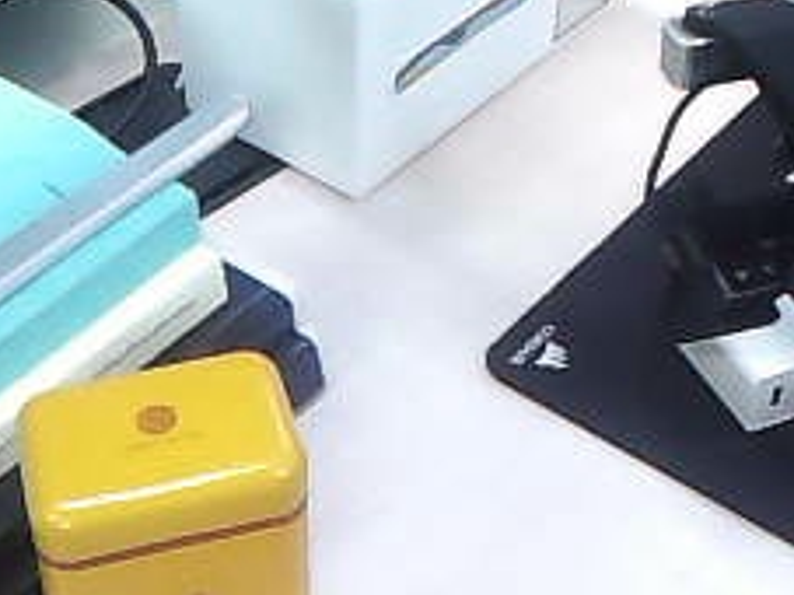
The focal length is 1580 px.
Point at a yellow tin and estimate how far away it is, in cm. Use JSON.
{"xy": [166, 477], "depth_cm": 47.2}
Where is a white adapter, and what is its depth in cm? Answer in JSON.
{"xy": [764, 372], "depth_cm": 64.1}
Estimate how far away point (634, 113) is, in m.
0.833
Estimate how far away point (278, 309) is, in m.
0.654
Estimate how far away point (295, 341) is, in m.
0.663
